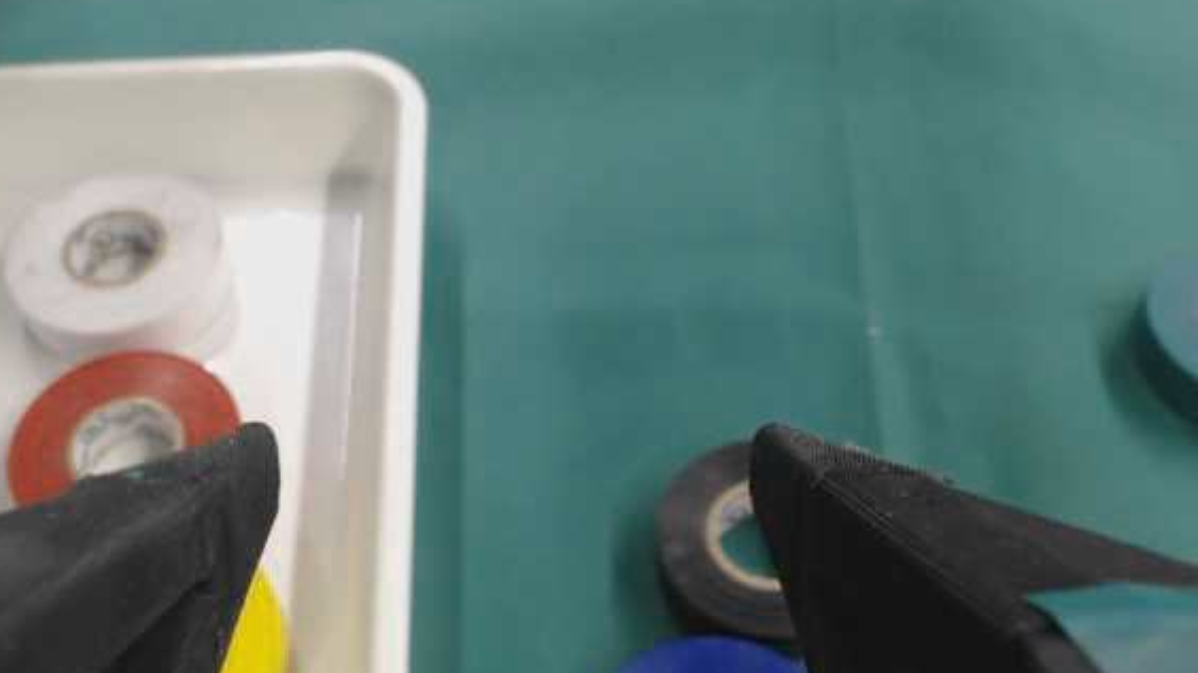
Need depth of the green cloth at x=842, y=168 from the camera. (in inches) 20.3
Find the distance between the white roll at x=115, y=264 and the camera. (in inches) 19.4
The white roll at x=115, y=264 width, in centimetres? 7.9
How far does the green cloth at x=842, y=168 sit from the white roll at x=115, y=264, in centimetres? 27.5
